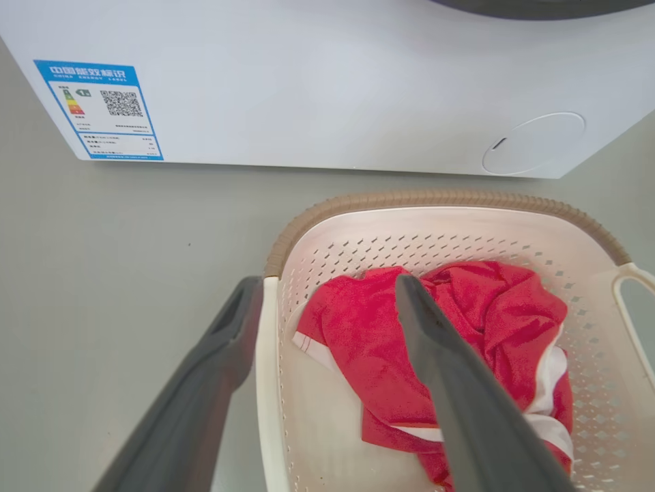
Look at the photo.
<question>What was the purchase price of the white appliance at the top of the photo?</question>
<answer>The purchase price cannot be determined from the photo.</answer>
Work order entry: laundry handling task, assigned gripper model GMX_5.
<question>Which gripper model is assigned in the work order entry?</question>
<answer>The assigned gripper model is GMX_5.</answer>
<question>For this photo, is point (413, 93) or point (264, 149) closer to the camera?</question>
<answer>Point (413, 93)</answer>
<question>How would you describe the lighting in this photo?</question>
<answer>Bright, soft and fairly even.</answer>
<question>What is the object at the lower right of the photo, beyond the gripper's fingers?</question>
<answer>It is a pale perforated basket with a brown rim section, holding red and white fabric.</answer>
